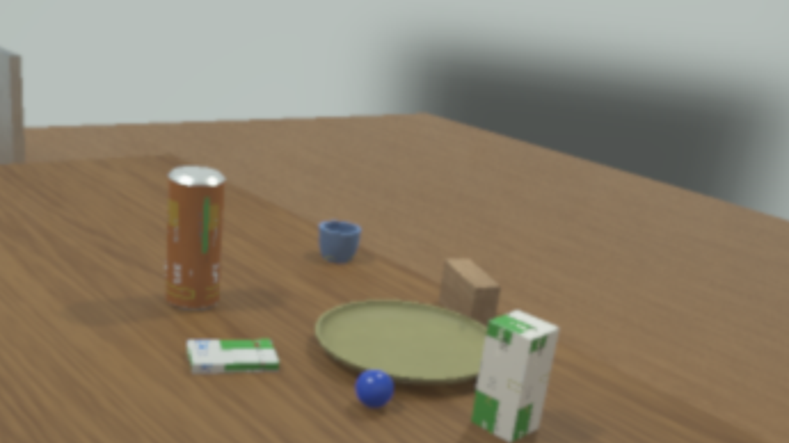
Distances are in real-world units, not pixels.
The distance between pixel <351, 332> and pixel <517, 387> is 22 centimeters.
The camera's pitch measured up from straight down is 74 degrees.
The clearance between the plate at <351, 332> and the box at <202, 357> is 4 centimeters.
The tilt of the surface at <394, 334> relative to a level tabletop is 0 degrees.
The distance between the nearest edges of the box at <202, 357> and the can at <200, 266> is 8 centimeters.
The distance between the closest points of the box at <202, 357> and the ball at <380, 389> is 8 centimeters.
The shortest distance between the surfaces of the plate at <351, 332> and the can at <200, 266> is 11 centimeters.
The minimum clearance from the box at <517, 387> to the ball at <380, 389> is 7 centimeters.
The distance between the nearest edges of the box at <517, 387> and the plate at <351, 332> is 3 centimeters.
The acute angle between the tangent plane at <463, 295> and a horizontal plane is 90 degrees.
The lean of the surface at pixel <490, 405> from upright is 0 degrees.
